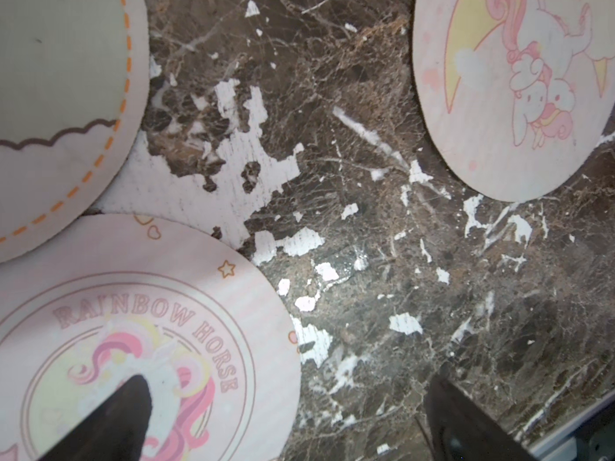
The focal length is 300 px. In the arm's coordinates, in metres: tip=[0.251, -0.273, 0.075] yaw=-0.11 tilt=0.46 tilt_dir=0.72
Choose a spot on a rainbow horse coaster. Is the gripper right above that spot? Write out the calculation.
Rainbow horse coaster: pixel (520, 26)
Spot straight below the gripper: (251, 309)
Offset right in the image ≈ 0.169 m
Offset up in the image ≈ 0.148 m
Image right, in the arm's axes = (cos(yaw), sin(yaw)) = (cos(-0.11), sin(-0.11)) = (0.994, -0.110)
Image up, in the arm's axes = (-sin(yaw), cos(yaw)) = (0.110, 0.994)
Move = offset right × image right + offset up × image up = 0.169 × (0.994, -0.110) + 0.148 × (0.110, 0.994) = (0.184, 0.129) m
Target = tip + move = (0.251, -0.273) + (0.184, 0.129) = (0.435, -0.144) m
Length of the move = √(0.184² + 0.129²) = 0.225 m
Lined up (within 0.02 m)? 0.225 ≥ 0.02, so no
